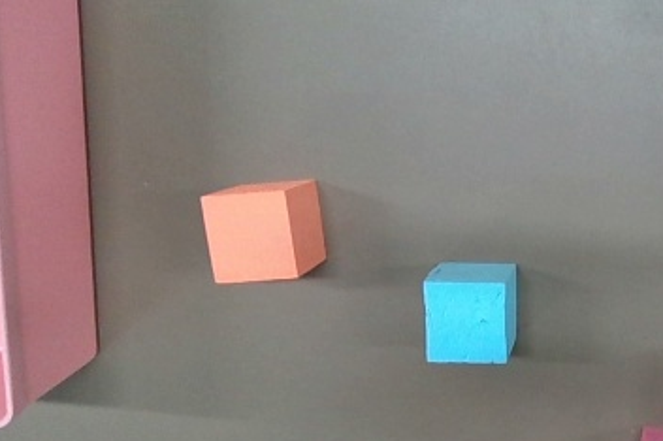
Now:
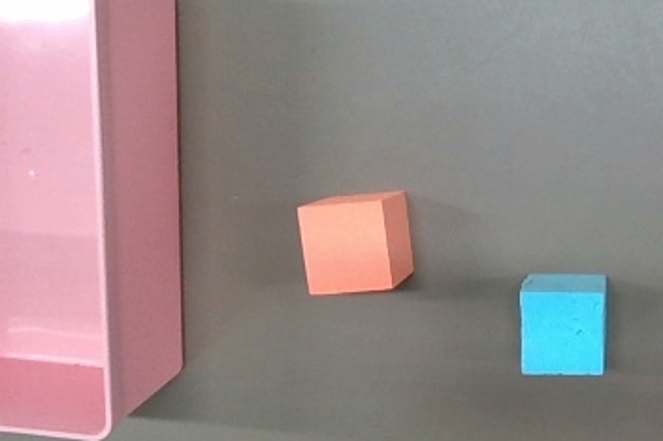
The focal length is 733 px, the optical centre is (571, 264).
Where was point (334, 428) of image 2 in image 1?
[250, 414]
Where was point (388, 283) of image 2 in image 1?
[294, 273]
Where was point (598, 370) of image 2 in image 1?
[502, 358]
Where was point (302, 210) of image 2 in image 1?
[205, 199]
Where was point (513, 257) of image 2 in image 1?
[425, 245]
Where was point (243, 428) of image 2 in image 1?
[159, 414]
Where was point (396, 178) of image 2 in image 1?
[307, 166]
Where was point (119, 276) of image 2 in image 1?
[17, 263]
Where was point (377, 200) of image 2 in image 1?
[282, 190]
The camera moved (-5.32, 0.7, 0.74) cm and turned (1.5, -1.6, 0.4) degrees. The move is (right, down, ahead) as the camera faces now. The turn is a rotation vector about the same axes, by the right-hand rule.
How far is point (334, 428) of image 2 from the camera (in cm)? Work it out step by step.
In image 1: (250, 414)
Lens distortion: small
With the camera's turn undone = (250, 414) rotated by (-1.5, 1.6, -0.4) degrees = (273, 434)
Parallax in x = 273 - 334 = -61 px
Pixels from centre = 273 - 571 = -298 px
Depth = (focal length * move right - pixels from centre * move ahead) / parallax = (733 * (-5.32) - (-298) * 0.74) / (-61) = (-3899.56 - (-220.52)) / (-61) = -3679.04 / (-61) = 60.3 cm
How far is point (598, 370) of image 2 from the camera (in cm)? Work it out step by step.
In image 1: (502, 358)
Lens distortion: small
With the camera's turn undone = (502, 358) rotated by (-1.5, 1.6, -0.4) degrees = (523, 378)
Parallax in x = 523 - 598 = -75 px
Pixels from centre = 523 - 571 = -48 px
Depth = (focal length * move right - pixels from centre * move ahead) / parallax = (733 * (-5.32) - (-48) * 0.74) / (-75) = (-3899.56 - (-35.52)) / (-75) = -3864.04 / (-75) = 51.5 cm
